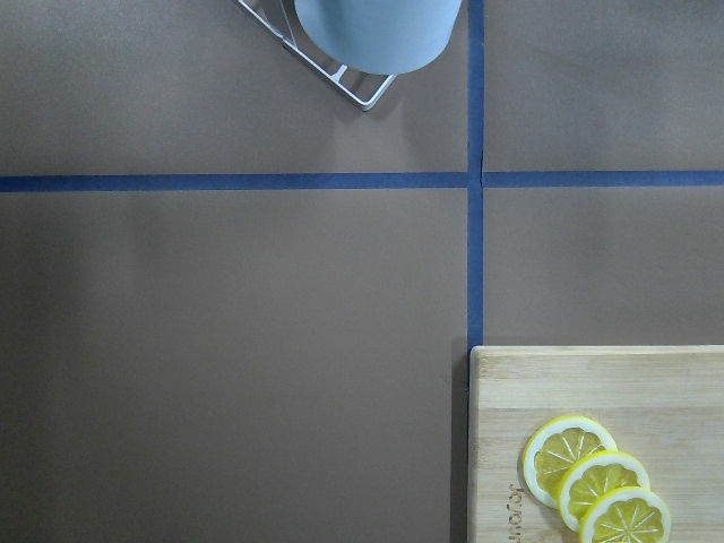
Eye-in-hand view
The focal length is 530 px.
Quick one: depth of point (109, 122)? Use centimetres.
Approximately 33.0 cm.
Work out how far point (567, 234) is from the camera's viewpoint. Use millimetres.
Its depth is about 335 mm.
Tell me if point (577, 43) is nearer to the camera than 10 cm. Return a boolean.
false
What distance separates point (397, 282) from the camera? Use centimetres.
Around 33.5 cm.
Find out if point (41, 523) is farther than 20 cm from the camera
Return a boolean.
true
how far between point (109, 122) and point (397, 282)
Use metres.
Just about 0.207 m.
